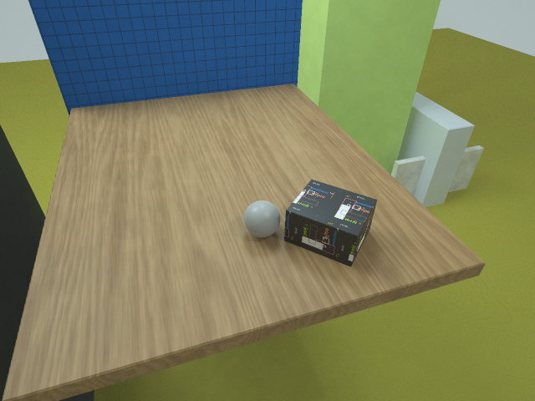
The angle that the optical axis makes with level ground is 38 degrees.
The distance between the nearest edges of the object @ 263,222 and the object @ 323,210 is 1.1 cm.
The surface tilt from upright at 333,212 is 90 degrees.
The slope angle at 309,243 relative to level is 90 degrees.
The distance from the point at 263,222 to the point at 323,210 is 8.9 cm.
